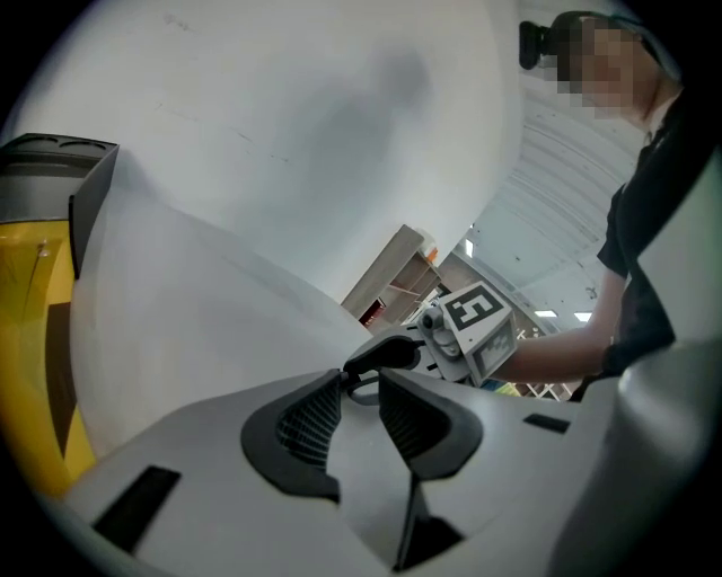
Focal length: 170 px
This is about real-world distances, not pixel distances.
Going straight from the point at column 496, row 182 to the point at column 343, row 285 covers 164.2 cm.
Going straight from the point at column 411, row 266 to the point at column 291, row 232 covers 73.0 cm.
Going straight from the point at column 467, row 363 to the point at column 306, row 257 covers 54.9 cm.
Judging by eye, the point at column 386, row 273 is 81.0 cm from the camera.
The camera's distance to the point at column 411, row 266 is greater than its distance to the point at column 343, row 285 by 16.1 cm.
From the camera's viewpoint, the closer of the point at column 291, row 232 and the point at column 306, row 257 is the point at column 291, row 232.
